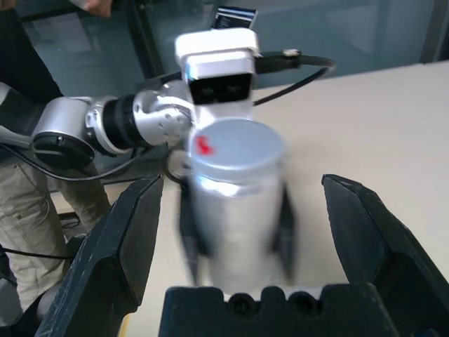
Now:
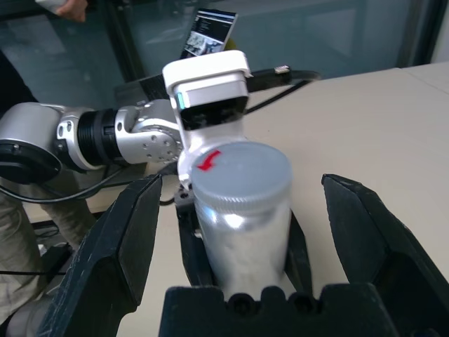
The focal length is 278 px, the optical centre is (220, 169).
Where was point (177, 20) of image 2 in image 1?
[197, 17]
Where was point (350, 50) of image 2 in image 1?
[371, 46]
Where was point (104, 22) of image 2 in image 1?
[126, 21]
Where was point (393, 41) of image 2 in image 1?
[418, 36]
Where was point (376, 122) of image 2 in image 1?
[396, 118]
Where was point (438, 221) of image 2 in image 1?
out of view
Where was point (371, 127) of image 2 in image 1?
[391, 122]
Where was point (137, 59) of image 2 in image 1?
[158, 56]
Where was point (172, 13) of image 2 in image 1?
[191, 11]
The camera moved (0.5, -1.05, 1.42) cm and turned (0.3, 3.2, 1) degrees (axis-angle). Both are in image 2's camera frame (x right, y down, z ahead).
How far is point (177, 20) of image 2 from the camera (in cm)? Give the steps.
Match in image 1: (197, 17)
Lens distortion: small
Corrected for the turn = (197, 17) rotated by (-0.3, -3.2, -1) degrees = (179, 18)
Parallax in x = 179 − 177 = 2 px, too small to triangulate
Depth ≈ 114.8 cm
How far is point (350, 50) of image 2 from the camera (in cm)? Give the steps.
Match in image 1: (371, 46)
Lens distortion: small
Corrected for the turn = (371, 46) rotated by (-0.3, -3.2, -1) degrees = (349, 49)
Parallax in x = 349 − 350 = -1 px, too small to triangulate
Depth ≈ 124.3 cm
